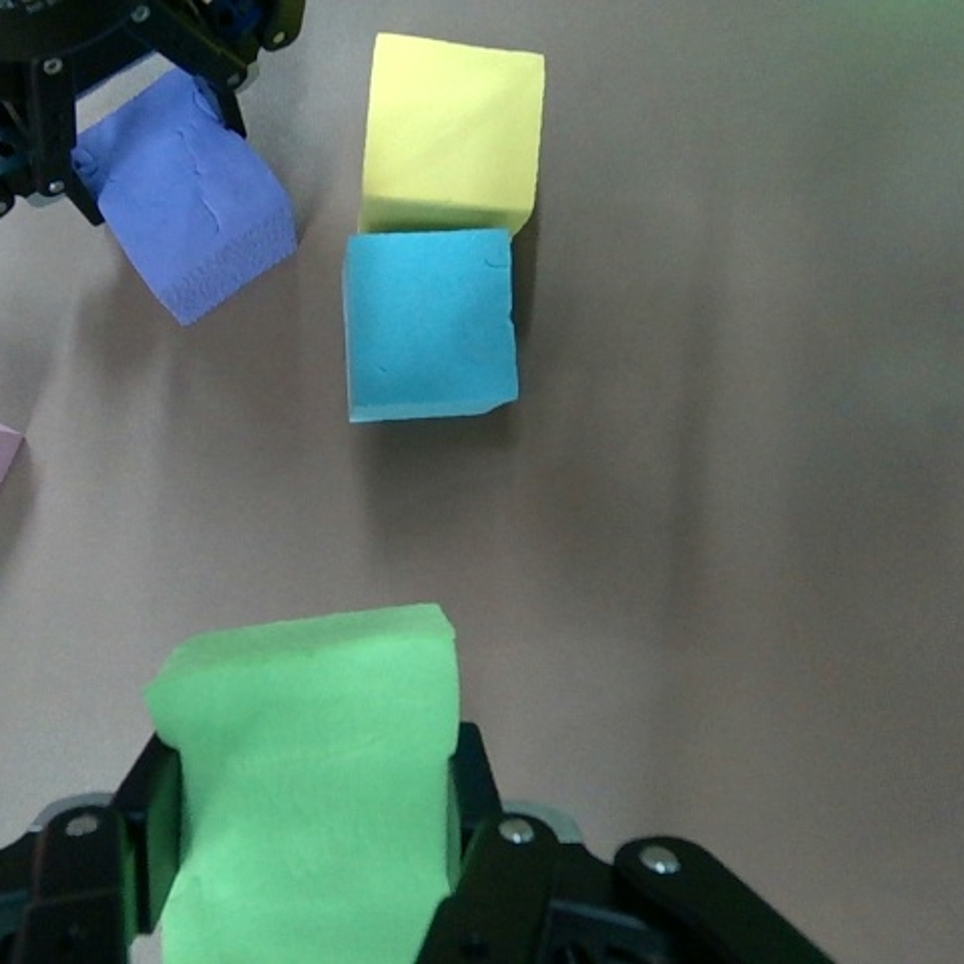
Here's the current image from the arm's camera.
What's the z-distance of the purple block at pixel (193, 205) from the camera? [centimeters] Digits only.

27

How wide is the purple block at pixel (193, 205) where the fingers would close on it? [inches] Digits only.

2

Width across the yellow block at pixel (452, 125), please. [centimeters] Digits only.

6

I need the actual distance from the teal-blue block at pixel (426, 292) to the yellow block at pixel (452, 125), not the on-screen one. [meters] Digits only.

0.06

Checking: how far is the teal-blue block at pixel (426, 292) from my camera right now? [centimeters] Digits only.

28

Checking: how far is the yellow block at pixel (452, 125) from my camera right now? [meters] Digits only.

0.28

